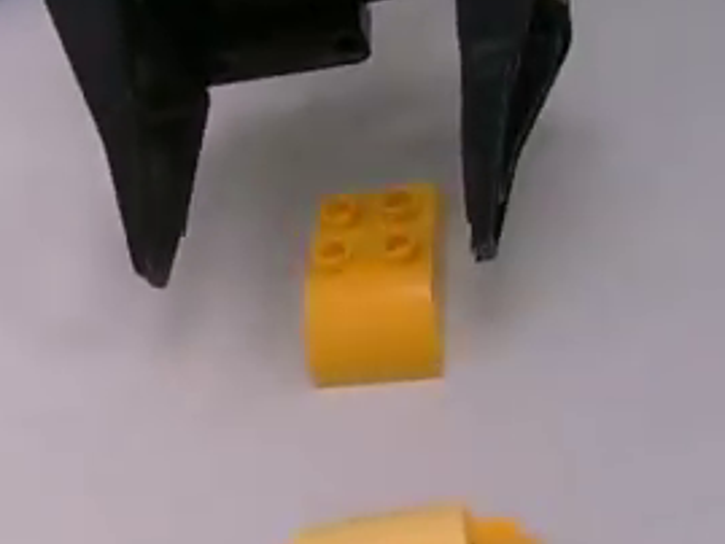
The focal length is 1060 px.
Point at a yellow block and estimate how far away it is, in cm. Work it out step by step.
Pixel: (370, 297)
Opposite edges: (306, 286), (438, 282)
Apparent size = √((438 - 306)² + (286 - 282)²) = 132 px
True size ≈ 3.2 cm
Distance = focal length × true size / apparent size = 1060 × 3.2 / 132 = 25.7 cm
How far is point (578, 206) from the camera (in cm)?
27.7
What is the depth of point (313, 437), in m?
0.251
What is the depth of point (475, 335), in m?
0.258
